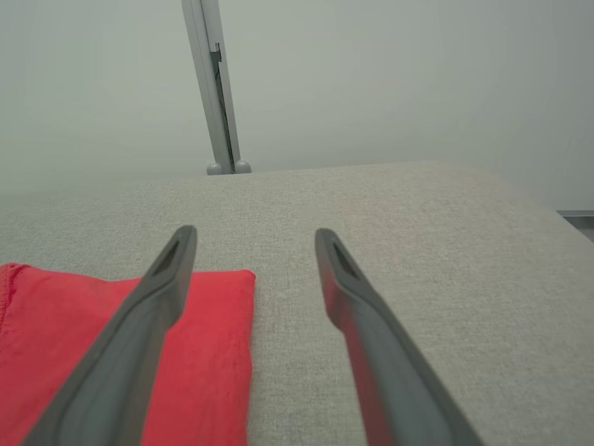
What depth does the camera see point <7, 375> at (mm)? 173mm.
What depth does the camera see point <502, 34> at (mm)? 579mm.
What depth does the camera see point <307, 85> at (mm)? 623mm.
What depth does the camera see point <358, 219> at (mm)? 335mm.
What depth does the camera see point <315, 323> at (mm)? 235mm.
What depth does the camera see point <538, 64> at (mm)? 610mm.
